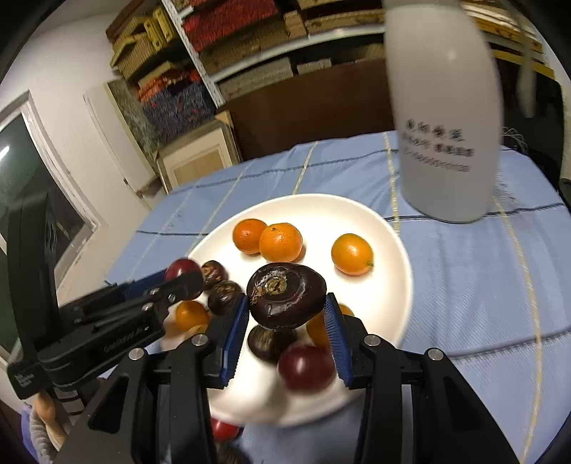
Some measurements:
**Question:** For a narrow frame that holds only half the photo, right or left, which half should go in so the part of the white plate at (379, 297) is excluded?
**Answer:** left

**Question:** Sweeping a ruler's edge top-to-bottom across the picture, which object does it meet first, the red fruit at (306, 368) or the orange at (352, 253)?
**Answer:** the orange

